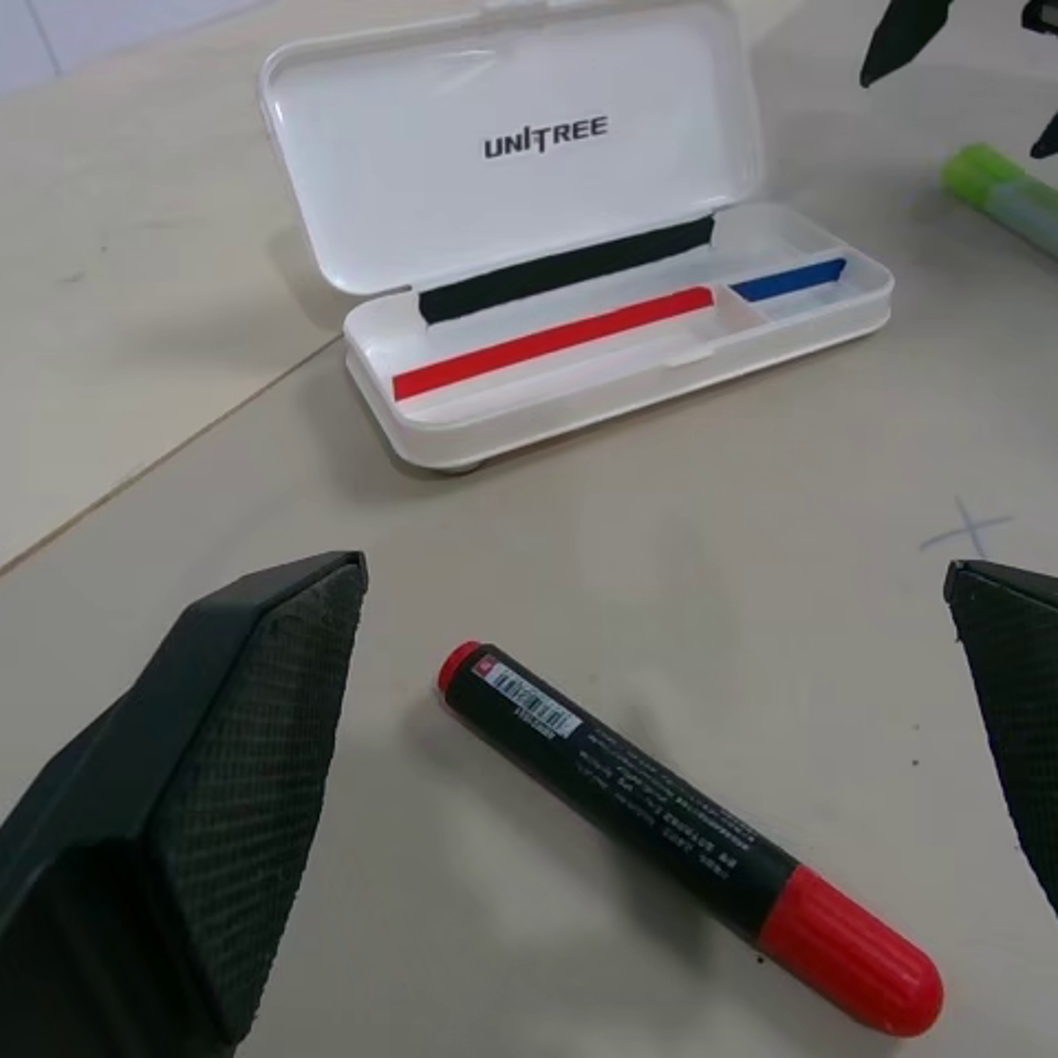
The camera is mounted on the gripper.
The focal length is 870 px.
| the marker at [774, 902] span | 4.8 in. |
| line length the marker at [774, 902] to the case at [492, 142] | 10.8 in. |
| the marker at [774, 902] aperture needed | 0.7 in. |
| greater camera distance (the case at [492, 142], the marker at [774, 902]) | The case. |
